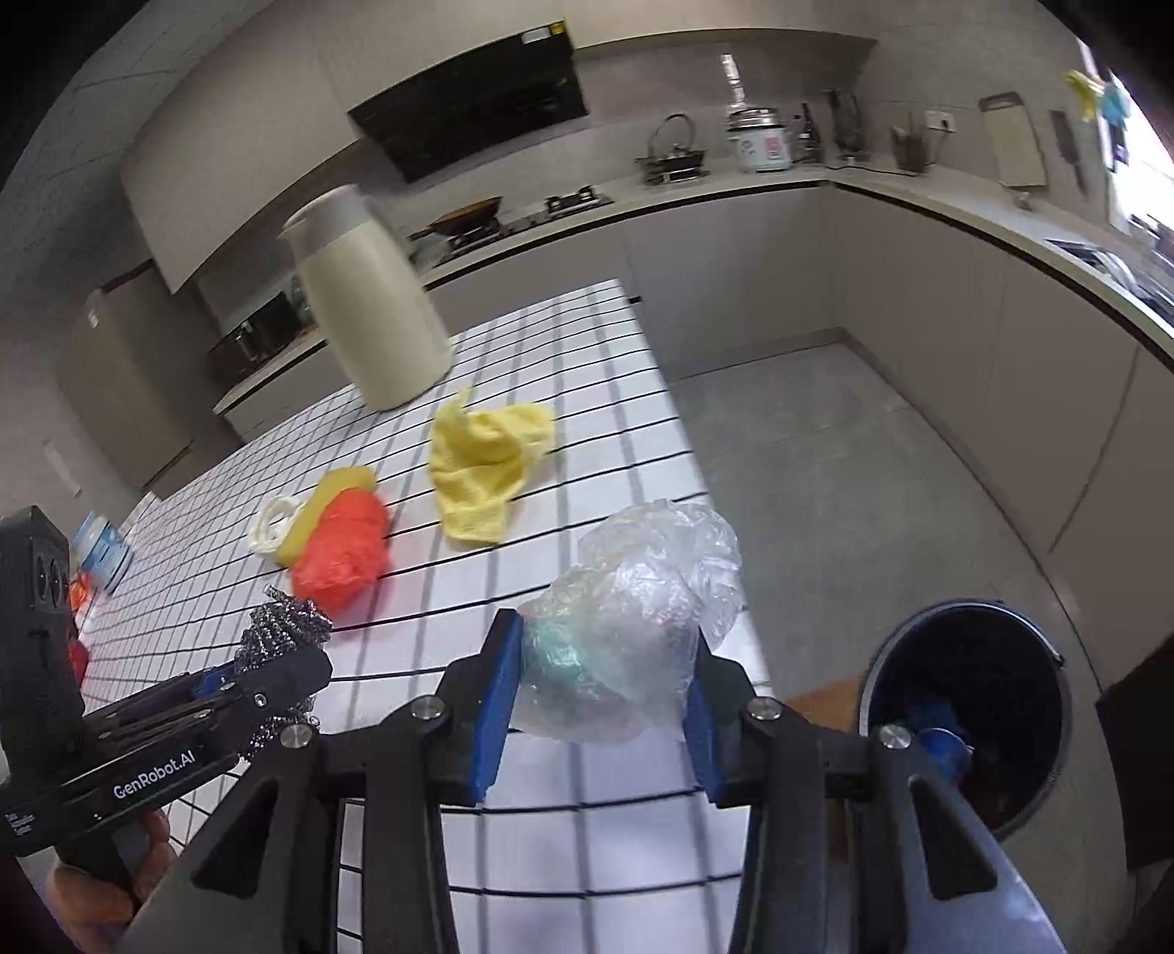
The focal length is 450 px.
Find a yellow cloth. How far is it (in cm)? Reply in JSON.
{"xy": [483, 455], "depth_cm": 28.8}
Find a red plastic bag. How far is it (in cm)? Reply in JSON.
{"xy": [344, 558], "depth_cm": 24.4}
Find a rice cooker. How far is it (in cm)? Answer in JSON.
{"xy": [760, 140], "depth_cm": 118.3}
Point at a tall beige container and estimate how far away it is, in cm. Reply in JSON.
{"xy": [376, 316], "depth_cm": 40.2}
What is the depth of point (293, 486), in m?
0.441
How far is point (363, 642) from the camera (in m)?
0.246
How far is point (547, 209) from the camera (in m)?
1.539
